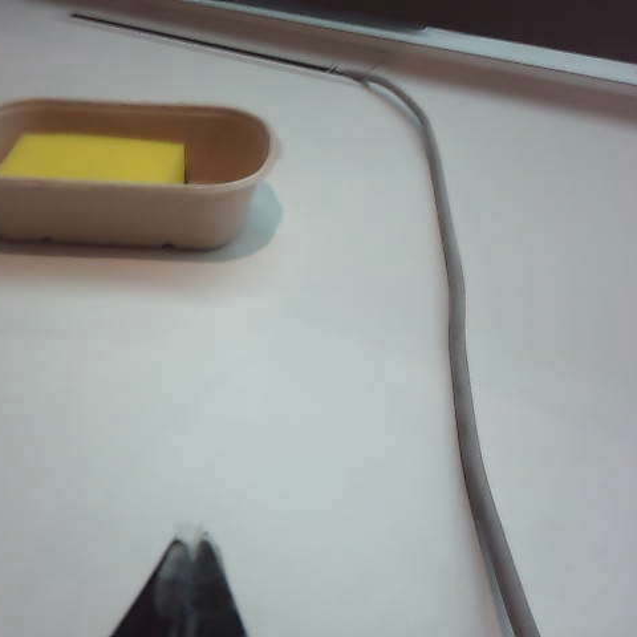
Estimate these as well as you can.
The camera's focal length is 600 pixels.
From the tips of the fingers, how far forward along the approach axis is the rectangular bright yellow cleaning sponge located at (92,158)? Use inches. 12.0 in
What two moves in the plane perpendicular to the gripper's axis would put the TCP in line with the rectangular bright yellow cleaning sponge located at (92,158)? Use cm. left 9.1 cm, down 3.0 cm
